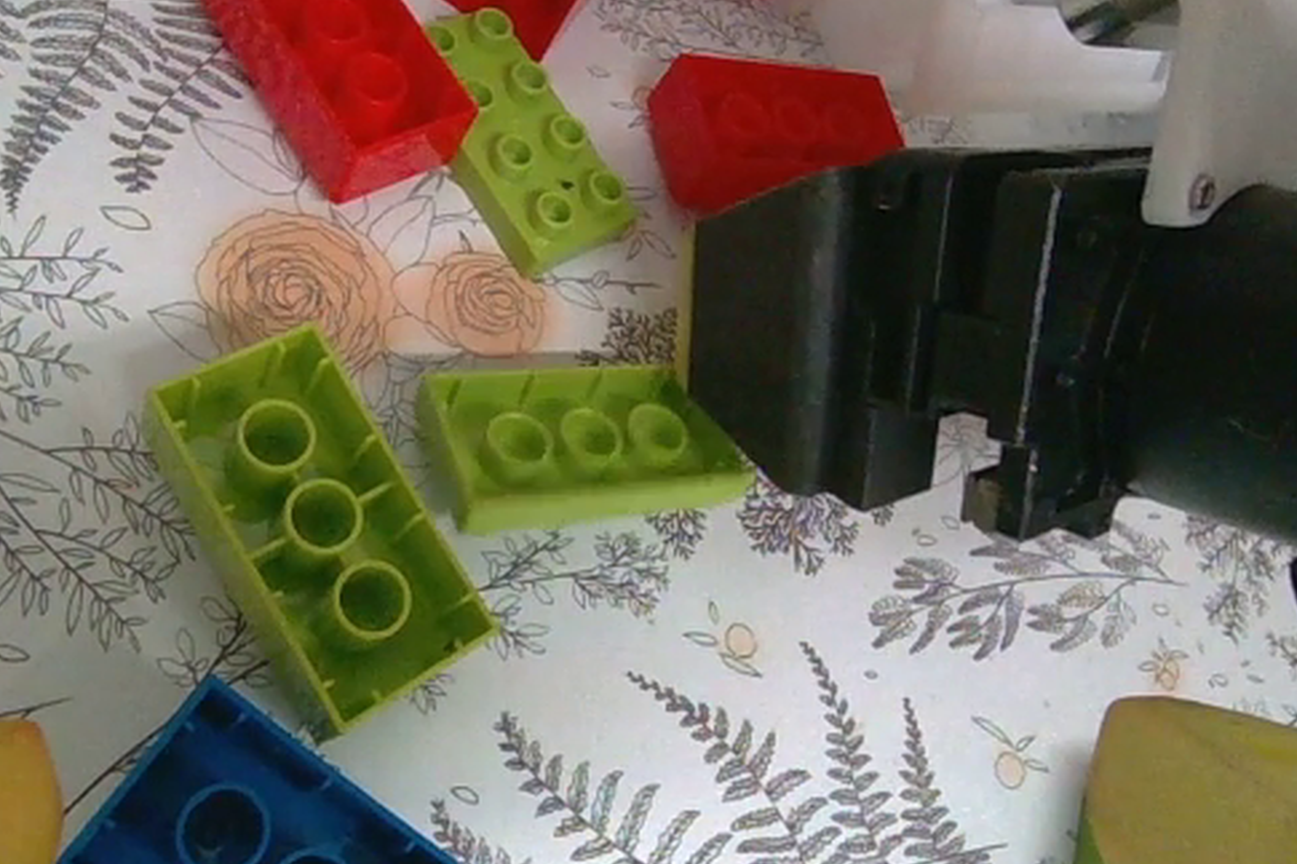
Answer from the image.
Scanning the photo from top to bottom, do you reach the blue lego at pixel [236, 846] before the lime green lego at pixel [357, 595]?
no
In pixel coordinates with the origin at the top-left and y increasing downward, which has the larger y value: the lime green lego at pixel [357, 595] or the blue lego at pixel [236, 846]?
the blue lego
